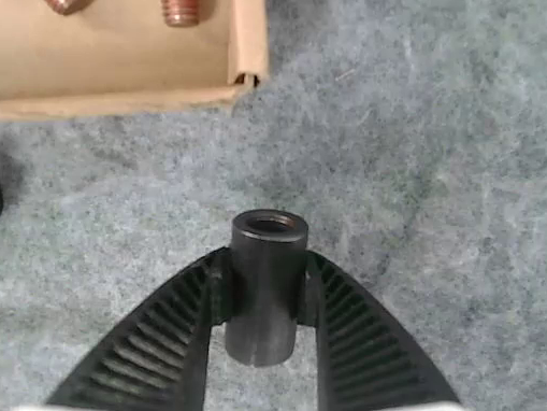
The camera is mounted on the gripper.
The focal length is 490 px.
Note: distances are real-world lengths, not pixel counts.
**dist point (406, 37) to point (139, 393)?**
~10.8 cm

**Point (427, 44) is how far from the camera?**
~13.0 cm

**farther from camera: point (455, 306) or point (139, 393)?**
point (455, 306)

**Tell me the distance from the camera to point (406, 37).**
~13.0 cm

